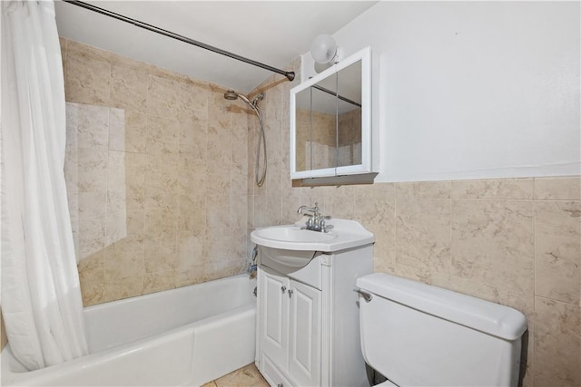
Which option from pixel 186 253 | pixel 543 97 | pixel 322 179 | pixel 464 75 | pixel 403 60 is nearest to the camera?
pixel 543 97

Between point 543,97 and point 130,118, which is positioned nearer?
point 543,97

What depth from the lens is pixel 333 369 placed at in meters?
1.12

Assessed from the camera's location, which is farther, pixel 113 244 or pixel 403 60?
pixel 113 244

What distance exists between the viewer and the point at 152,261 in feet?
6.34

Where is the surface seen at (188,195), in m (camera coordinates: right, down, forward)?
(-0.86, 0.02, 2.09)

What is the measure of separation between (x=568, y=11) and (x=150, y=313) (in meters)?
2.62

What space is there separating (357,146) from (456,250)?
660 mm

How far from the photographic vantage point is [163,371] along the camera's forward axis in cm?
130

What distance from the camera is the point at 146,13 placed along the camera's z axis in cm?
136

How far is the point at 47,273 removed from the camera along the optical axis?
116cm

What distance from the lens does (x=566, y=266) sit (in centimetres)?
77

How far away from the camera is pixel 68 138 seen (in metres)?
1.62

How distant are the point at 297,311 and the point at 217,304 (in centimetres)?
111

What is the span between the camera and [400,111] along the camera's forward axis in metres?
1.21

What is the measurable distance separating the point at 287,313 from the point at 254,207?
45.2 inches

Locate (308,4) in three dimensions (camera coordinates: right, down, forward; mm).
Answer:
(92, -991, 1301)

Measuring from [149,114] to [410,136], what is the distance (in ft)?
6.01

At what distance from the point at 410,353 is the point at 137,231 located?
6.16 ft

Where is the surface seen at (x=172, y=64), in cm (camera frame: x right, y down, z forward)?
(-91, -99, 192)

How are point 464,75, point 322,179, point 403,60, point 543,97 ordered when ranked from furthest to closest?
point 322,179, point 403,60, point 464,75, point 543,97

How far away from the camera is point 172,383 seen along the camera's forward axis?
4.39ft

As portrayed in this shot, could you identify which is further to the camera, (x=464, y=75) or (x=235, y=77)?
(x=235, y=77)
